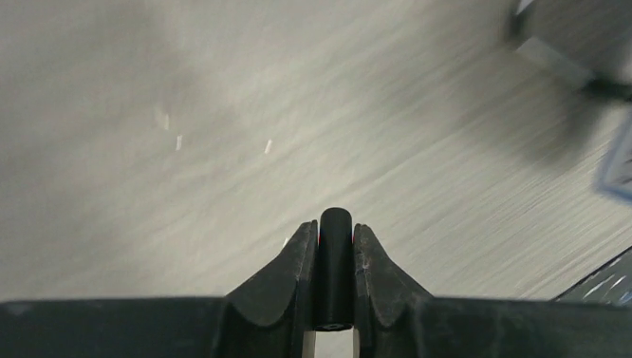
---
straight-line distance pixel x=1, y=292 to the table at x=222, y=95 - 0.180 meters
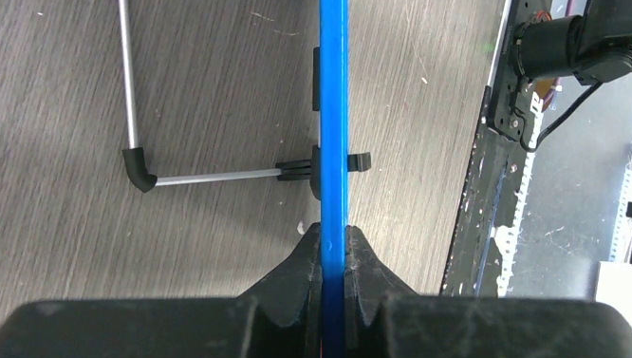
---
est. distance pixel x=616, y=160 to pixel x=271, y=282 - 0.797 meters
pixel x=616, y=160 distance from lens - 0.679 meters
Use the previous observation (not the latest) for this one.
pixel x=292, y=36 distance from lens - 0.254 meters
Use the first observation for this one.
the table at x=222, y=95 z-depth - 0.255 meters
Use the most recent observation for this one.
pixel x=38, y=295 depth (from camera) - 0.222 meters
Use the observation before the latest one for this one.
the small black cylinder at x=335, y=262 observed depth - 0.125 meters
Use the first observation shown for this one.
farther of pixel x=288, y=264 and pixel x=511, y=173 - pixel x=511, y=173
